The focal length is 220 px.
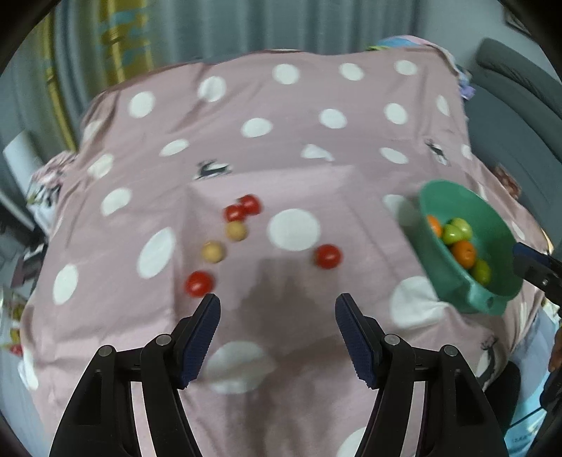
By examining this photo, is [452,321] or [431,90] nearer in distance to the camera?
[452,321]

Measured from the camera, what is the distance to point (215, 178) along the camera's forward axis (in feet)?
1.015

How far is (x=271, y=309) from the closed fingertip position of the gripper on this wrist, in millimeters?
99

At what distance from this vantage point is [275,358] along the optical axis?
7.39 inches

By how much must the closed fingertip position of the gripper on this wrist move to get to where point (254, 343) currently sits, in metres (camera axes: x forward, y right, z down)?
(0.067, -0.025, 0.069)

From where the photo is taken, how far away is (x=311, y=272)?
24.8 centimetres

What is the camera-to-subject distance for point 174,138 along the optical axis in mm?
450

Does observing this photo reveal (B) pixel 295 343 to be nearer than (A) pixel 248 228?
Yes

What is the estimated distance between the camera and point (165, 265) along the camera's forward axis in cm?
22.1

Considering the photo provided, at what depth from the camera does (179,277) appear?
0.713ft

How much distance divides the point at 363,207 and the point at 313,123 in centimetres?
31.1

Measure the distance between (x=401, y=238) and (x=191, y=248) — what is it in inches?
10.17

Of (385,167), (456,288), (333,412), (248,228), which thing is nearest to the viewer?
(333,412)

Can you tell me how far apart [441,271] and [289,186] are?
0.784 ft

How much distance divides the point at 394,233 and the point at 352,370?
0.563 feet

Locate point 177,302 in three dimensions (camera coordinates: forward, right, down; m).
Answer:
(0.201, -0.105, 0.065)

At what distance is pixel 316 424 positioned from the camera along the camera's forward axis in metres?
0.131

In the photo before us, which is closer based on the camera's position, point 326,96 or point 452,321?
point 452,321

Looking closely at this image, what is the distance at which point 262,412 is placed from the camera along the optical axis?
0.135 m

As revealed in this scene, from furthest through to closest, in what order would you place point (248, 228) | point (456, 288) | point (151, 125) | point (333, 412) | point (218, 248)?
point (151, 125), point (248, 228), point (218, 248), point (456, 288), point (333, 412)

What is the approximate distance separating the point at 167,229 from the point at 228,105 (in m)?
0.381

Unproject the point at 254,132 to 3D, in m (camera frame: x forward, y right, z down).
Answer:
(0.452, -0.056, -0.247)

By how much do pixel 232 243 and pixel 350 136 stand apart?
15.20 inches

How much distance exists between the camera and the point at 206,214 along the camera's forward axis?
0.950 feet

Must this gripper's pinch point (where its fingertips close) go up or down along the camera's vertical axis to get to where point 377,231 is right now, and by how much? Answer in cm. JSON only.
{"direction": "up", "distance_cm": 4.5}

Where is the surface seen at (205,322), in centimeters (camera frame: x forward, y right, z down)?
(9.2, -3.4, 3.9)

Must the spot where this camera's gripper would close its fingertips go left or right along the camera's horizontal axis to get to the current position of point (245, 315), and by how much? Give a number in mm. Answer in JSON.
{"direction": "left", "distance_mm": 35}
